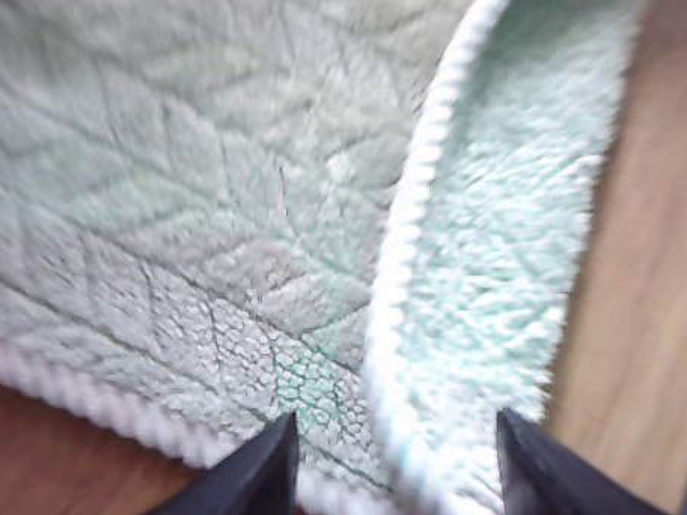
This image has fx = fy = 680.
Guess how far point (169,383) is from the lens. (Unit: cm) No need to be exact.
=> It's about 17 centimetres away.
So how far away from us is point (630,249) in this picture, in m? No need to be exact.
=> Point (630,249) sits about 0.19 metres away.
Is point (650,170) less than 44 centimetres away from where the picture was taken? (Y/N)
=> Y.
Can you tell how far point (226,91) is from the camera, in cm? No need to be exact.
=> 19 centimetres, roughly.
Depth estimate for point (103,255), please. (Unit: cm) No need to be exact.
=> Roughly 17 centimetres.
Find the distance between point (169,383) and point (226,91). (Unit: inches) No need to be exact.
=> 3 inches or so.
